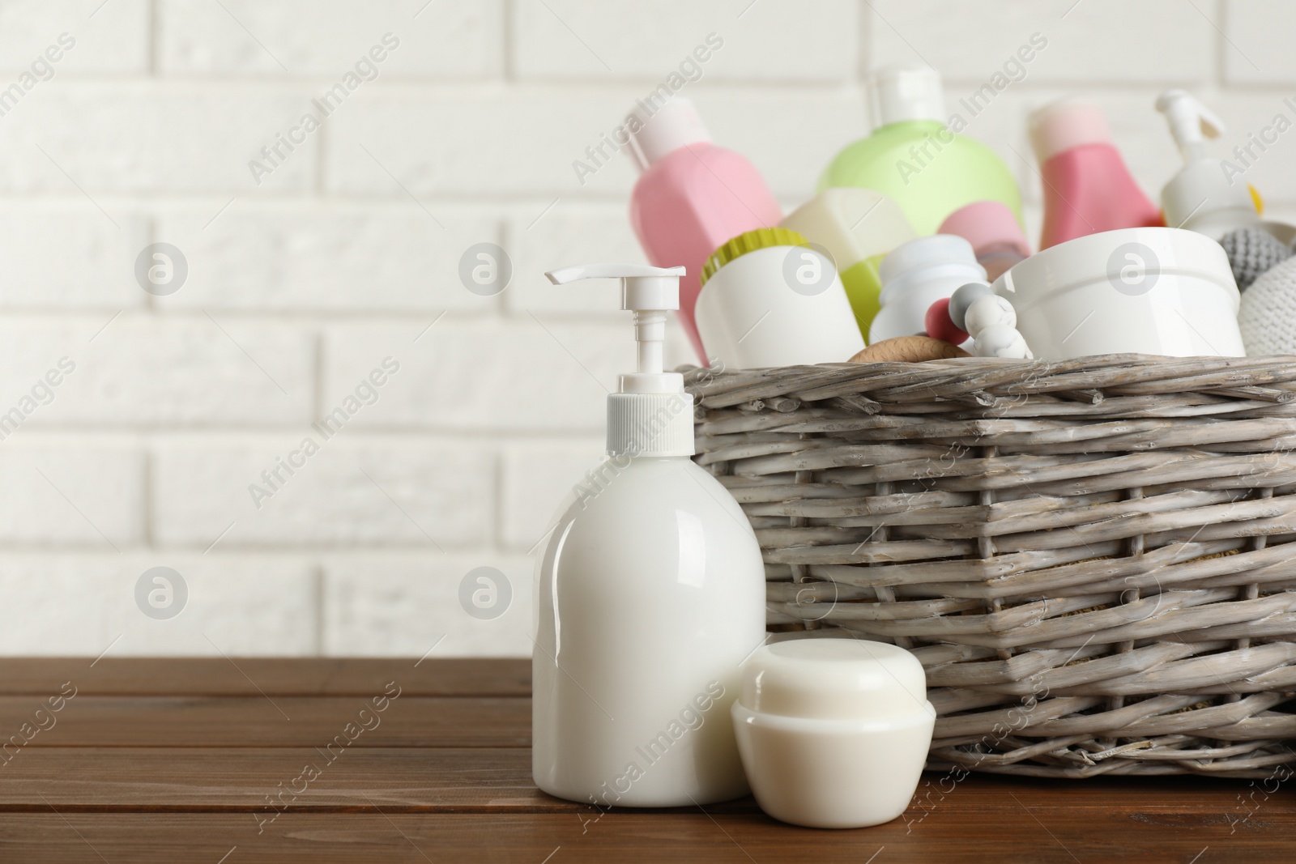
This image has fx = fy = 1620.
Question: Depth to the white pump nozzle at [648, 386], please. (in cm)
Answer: 51.0

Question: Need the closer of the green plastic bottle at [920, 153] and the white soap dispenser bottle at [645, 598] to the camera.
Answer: white soap dispenser bottle

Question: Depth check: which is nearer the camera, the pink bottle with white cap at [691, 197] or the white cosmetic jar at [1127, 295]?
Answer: white cosmetic jar

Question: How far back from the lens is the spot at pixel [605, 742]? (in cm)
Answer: 49.4

